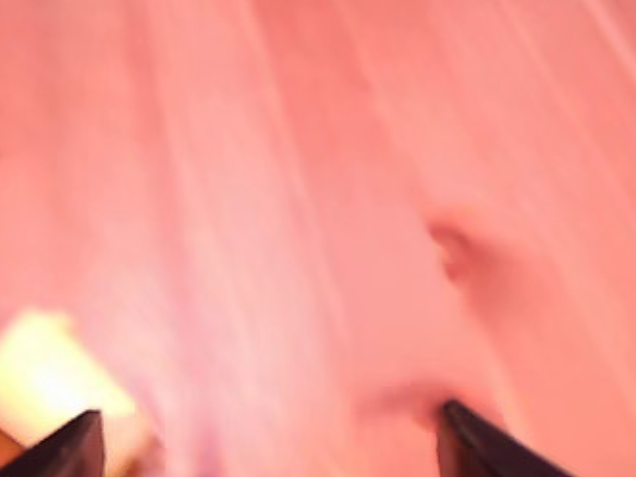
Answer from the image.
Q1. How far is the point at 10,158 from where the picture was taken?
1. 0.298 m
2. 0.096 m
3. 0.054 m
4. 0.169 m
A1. 1

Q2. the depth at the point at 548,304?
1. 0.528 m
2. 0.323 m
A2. 2

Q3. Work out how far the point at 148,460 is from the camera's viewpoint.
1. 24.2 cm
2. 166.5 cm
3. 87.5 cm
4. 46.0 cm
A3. 1

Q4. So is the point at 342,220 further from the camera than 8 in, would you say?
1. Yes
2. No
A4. 1

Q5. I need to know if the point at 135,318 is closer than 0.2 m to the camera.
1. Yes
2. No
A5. 2

